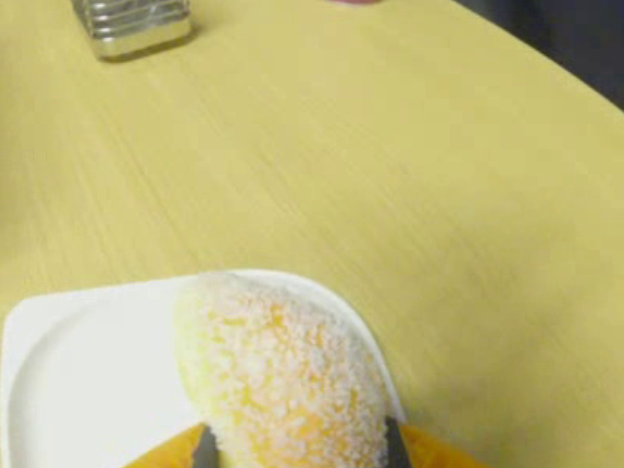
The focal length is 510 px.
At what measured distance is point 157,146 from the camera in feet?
0.849

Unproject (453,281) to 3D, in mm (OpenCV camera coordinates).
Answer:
(62, 24, 220)

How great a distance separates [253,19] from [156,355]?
1.039 feet

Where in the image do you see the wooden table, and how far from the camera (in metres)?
(393, 148), 0.278 metres

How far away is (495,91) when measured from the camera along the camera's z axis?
1.107ft

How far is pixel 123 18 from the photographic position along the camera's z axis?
0.987 ft

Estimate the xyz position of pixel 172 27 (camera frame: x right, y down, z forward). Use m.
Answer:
(-0.097, -0.165, 0.323)

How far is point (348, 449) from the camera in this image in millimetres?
117

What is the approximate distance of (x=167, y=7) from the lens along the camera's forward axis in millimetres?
315

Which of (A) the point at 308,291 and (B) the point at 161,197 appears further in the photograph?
(B) the point at 161,197

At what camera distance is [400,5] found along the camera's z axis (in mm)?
426

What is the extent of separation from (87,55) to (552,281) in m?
0.336

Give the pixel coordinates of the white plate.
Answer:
[79,399]

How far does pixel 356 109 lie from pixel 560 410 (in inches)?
8.65

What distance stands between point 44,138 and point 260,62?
0.153 metres

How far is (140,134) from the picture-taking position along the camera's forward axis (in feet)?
0.870

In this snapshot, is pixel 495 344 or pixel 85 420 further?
pixel 495 344

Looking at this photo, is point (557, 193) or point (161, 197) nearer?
point (161, 197)

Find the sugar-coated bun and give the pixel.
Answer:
[288,409]

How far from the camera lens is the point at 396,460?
117 millimetres
